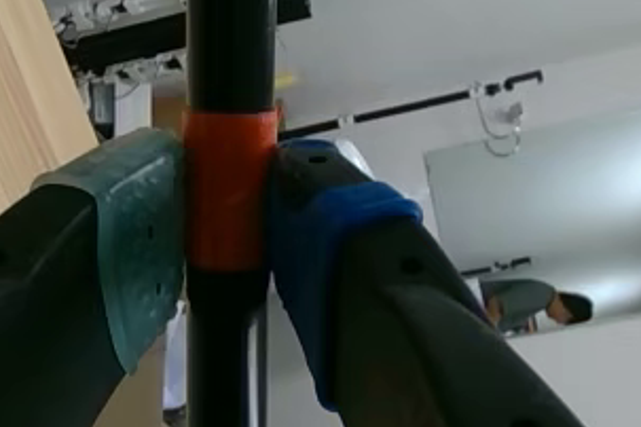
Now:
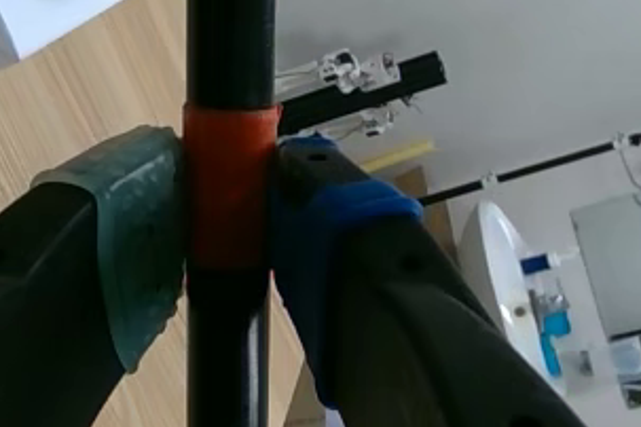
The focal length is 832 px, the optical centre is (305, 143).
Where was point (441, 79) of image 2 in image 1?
[305, 12]
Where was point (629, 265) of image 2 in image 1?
[474, 208]
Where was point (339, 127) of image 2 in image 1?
hidden
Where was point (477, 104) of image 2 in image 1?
[339, 41]
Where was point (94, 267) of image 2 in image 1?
on the gripper
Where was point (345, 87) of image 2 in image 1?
hidden
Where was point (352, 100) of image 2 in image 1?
hidden
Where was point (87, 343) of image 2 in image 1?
on the gripper
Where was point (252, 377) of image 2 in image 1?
on the gripper
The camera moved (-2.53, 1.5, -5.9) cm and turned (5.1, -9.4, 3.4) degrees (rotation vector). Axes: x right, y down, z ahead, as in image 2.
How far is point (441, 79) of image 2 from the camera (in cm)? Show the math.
Match in image 1: (305, 12)
Lens distortion: small
With the camera's turn undone = (305, 12) rotated by (-5.1, 9.4, -3.4) degrees = (436, 82)
Parallax in x = 436 - 441 = -5 px, too small to triangulate
Depth: about 199.2 cm
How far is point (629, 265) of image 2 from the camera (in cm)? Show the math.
Match in image 1: (474, 208)
Lens distortion: small
With the camera's turn undone = (474, 208) rotated by (-5.1, 9.4, -3.4) degrees = (631, 273)
Parallax in y = 273 - 265 = 8 px, too small to triangulate
Depth: about 242.3 cm
